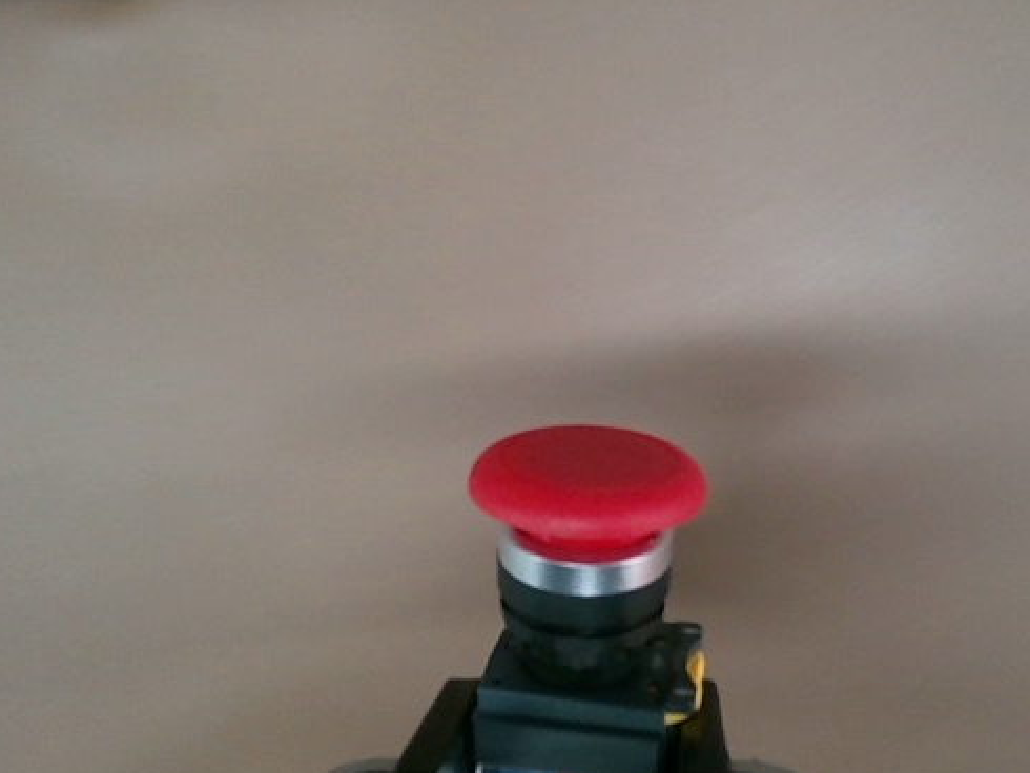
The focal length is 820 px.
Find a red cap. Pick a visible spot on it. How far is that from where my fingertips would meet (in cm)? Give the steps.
Where the fingertips would meet: at (582, 729), depth ~ 16.4 cm
Red cap: at (585, 494), depth ~ 13.3 cm
Forward = object depth - fingertip depth = 13.3 - 16.4 = -3.1 cm
Right of the fingertips ~ 0.3 cm
Down from the fingertips ~ -5.0 cm
Distance = sqrt(forward**2 + right**2 + down**2) = sqrt((-3.1)**2 + 0.3**2 + (-5.0)**2) = 5.9 cm
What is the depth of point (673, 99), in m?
0.309
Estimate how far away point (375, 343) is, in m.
0.342
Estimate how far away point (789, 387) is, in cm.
31.9
